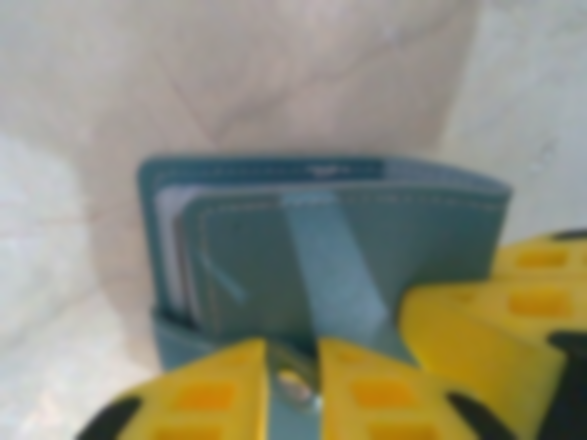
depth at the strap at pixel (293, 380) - 0.083 meters
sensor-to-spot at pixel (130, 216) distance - 0.087 meters
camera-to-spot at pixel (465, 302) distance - 0.076 meters
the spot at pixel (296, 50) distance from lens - 0.077 meters
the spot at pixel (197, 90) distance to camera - 0.077 meters
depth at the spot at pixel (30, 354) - 0.101 meters
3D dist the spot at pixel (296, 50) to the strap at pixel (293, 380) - 0.074 meters
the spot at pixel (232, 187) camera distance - 0.076 meters
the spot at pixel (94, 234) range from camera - 0.088 meters
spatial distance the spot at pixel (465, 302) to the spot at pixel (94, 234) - 0.087 meters
